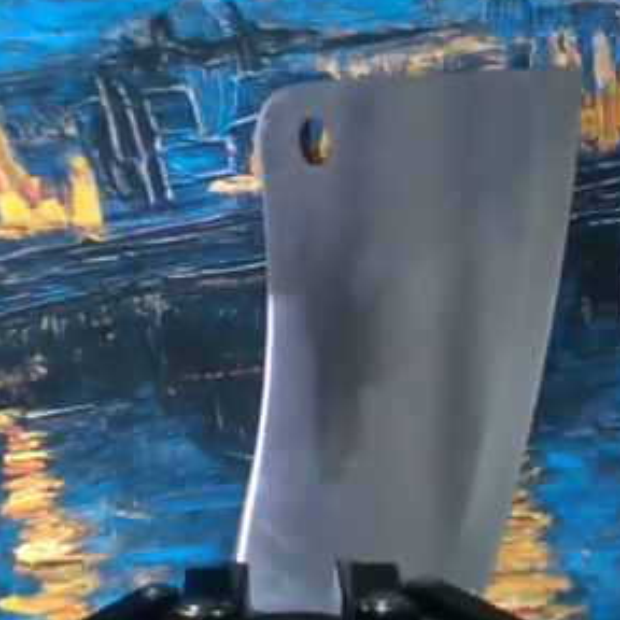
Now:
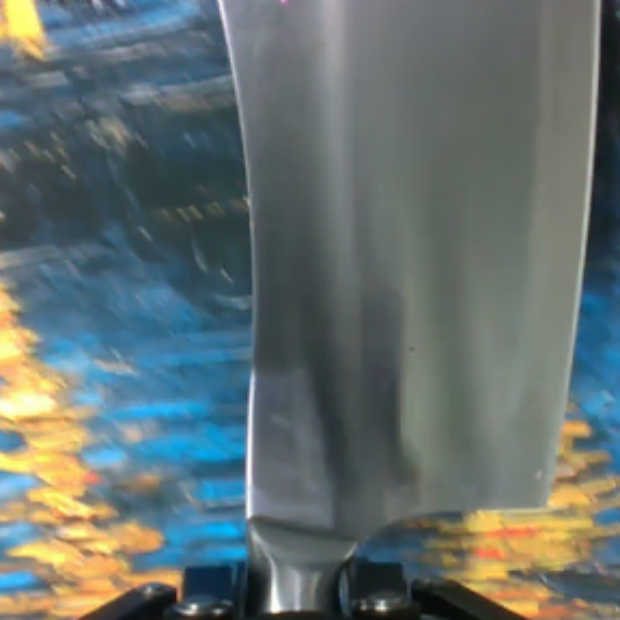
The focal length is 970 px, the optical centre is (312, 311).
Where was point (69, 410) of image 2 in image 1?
[83, 553]
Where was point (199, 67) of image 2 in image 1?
[235, 255]
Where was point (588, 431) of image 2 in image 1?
[568, 585]
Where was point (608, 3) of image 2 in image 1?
[581, 213]
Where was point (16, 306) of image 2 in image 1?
[47, 456]
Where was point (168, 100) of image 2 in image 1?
[206, 281]
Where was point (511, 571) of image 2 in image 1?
out of view
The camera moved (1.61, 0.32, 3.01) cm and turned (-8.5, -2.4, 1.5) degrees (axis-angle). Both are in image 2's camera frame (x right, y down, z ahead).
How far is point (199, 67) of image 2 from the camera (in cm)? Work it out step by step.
In image 1: (235, 255)
Lens distortion: small
With the camera's turn undone = (235, 255) rotated by (8.5, 2.4, -1.5) degrees = (271, 110)
Shift in x = 271 - 199 = 72 px
Pixels from centre = 271 - 312 = -41 px
Depth = (focal length * move right - pixels from centre * move ahead) / shift = (970 * 1.61 - (-41) * 3.01) / 72 = (1561.7 - (-123.41)) / 72 = 1685.11 / 72 = 23.4 cm
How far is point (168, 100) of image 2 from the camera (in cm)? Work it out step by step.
In image 1: (206, 281)
Lens distortion: small
With the camera's turn undone = (206, 281) rotated by (8.5, 2.4, -1.5) degrees = (243, 138)
Shift in x = 243 - 168 = 75 px
Pixels from centre = 243 - 312 = -69 px
Depth = (focal length * move right - pixels from centre * move ahead) / shift = (970 * 1.61 - (-69) * 3.01) / 75 = (1561.7 - (-207.69)) / 75 = 1769.39 / 75 = 23.6 cm
